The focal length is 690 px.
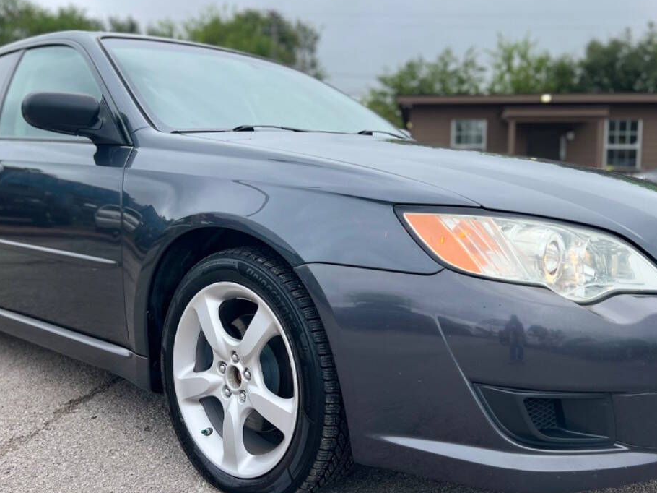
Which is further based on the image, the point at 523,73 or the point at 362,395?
the point at 523,73

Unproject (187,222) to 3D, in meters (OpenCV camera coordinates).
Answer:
(-0.42, -0.07, 2.03)

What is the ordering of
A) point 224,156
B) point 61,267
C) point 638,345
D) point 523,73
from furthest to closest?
point 523,73, point 61,267, point 224,156, point 638,345

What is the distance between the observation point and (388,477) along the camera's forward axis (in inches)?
84.4

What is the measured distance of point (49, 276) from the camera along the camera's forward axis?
2.55 m

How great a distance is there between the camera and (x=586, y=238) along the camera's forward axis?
1.64 m

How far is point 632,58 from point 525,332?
30909 mm

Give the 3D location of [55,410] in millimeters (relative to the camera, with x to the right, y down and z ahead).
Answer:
(-1050, 632, 2636)

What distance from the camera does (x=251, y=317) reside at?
2077 millimetres

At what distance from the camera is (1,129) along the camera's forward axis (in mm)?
3052

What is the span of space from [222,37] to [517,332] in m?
52.3

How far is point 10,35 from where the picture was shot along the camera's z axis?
5343cm

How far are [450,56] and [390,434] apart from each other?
34817 millimetres

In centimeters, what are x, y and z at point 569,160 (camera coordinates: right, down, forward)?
(669, -240, 1932)

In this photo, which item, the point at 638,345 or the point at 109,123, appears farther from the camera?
the point at 109,123

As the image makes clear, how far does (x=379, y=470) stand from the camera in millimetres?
2212

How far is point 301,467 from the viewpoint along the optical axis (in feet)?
5.92

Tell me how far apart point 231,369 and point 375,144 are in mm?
915

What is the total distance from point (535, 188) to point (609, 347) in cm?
47

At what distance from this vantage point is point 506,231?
1.63 m

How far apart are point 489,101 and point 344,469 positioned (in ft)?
58.8

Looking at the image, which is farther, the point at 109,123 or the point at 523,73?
the point at 523,73

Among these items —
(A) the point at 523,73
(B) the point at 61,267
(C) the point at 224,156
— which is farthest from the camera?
(A) the point at 523,73
